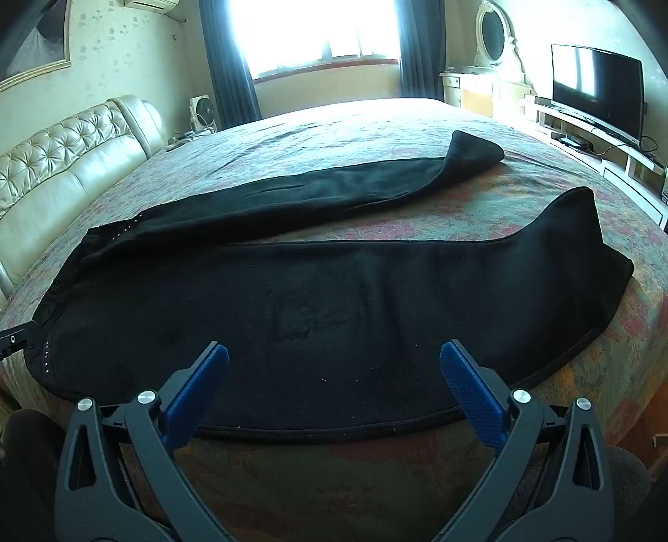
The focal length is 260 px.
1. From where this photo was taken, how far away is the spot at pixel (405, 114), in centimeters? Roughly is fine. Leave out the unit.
80
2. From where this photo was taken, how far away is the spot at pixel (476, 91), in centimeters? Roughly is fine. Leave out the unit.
173
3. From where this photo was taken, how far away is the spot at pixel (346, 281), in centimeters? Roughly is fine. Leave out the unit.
21
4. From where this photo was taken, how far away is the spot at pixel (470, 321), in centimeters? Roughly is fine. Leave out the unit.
16
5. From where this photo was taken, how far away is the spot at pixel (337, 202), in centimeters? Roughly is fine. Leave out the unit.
30
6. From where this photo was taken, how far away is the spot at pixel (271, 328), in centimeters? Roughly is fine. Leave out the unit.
18
